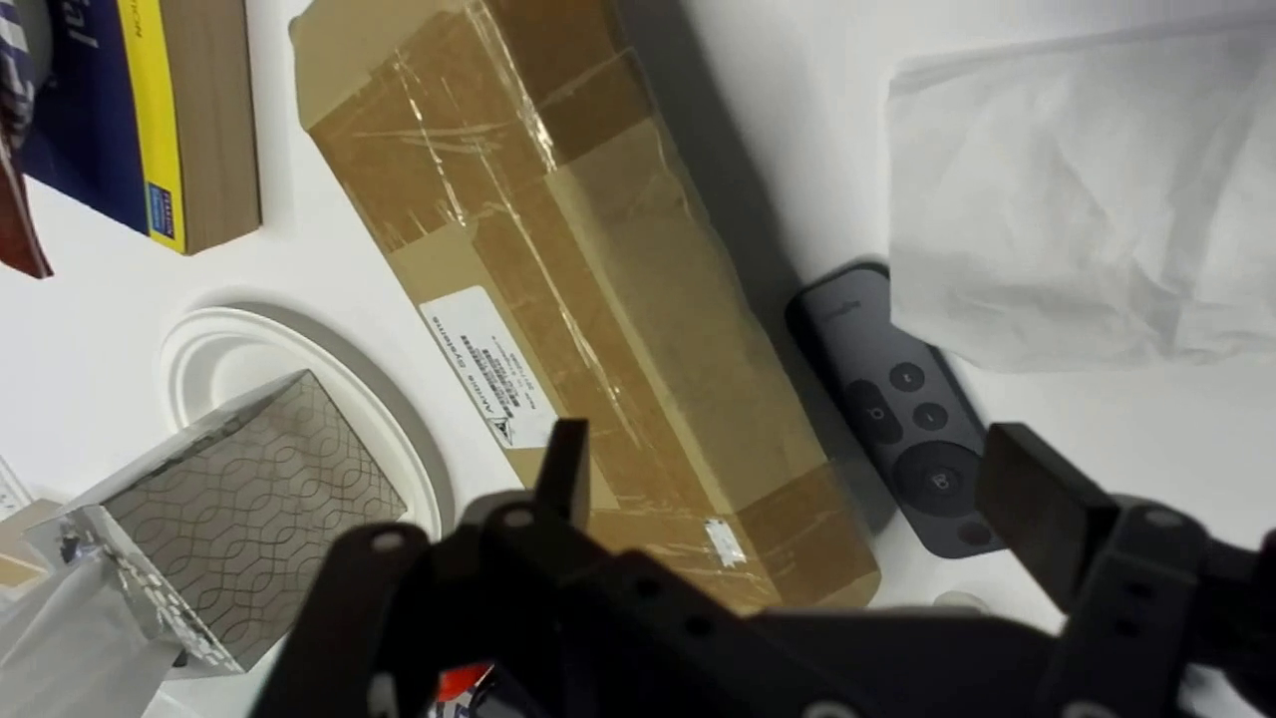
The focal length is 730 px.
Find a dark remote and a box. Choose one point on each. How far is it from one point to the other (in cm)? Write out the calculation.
Dark remote: at (927, 440), depth ≈ 30.2 cm
Box: at (638, 319), depth ≈ 24.6 cm
Offset across the image ≈ 12.8 cm
Depth offset = 30.2 - 24.6 = 5.6 cm
Total distance = √(offset across the image² + depth offset²) = √(12.8² + 5.6²) = 14.0 cm
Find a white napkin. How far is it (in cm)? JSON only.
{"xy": [1087, 200], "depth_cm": 24.0}
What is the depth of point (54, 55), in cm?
34.0
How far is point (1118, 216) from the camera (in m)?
0.238
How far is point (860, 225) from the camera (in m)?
0.276
